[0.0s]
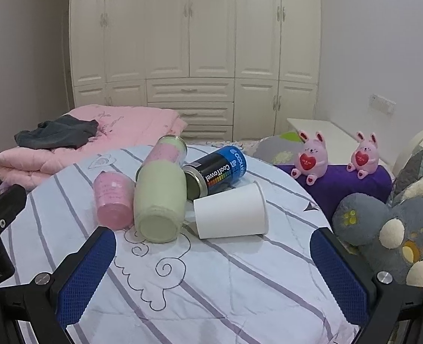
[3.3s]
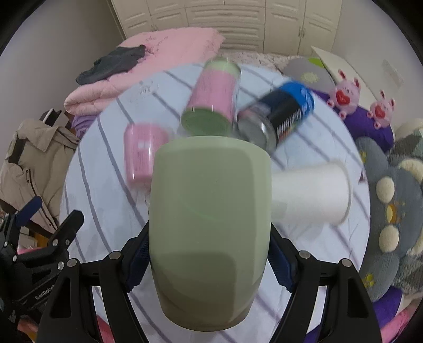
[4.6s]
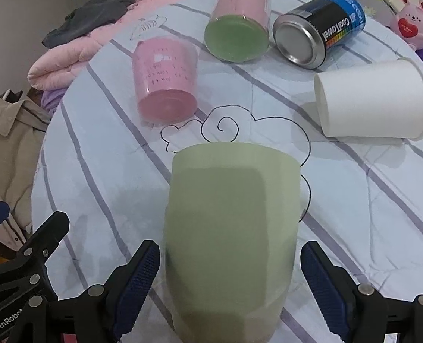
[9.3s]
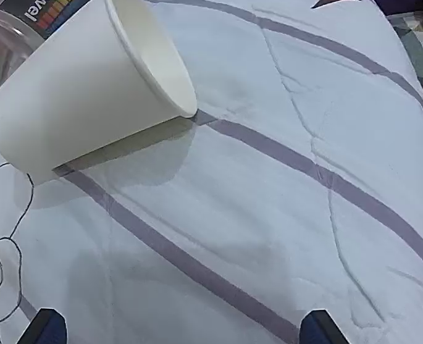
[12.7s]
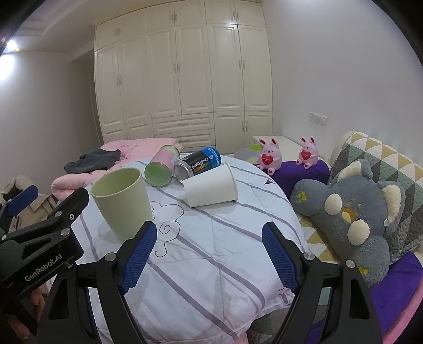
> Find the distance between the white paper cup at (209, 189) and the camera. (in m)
0.27
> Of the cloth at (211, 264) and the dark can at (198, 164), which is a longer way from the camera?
dark can
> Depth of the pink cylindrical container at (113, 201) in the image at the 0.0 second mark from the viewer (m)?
0.29
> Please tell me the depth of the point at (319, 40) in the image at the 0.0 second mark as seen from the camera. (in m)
1.69
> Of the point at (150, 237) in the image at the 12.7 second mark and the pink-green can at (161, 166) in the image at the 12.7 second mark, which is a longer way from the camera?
pink-green can at (161, 166) in the image at the 12.7 second mark
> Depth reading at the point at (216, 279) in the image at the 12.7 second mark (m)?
0.17
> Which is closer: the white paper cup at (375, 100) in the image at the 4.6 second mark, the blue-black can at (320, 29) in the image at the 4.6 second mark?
white paper cup
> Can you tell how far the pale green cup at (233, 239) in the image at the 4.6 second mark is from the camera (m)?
0.10
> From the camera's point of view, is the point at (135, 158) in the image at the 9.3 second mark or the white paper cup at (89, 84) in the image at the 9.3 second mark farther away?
point at (135, 158) in the image at the 9.3 second mark
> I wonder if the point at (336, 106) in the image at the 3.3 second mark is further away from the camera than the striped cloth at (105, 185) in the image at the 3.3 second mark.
yes
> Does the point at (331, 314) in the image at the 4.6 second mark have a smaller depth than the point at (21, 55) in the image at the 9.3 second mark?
yes
